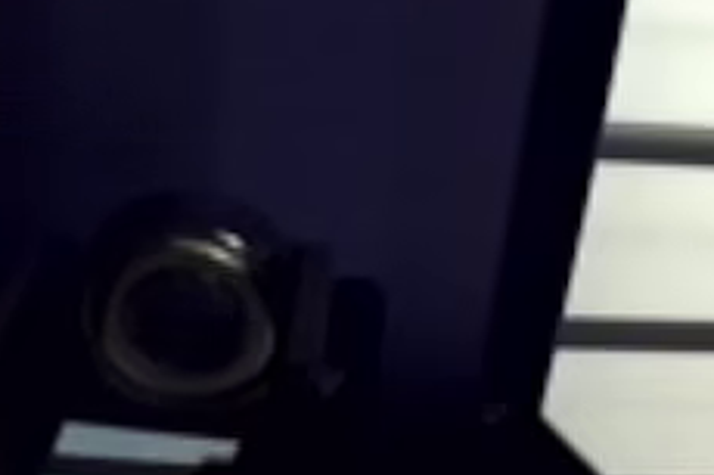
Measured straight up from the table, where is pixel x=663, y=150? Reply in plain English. It's 0.0 in up.
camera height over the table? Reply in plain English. The camera is at 9.2 in.
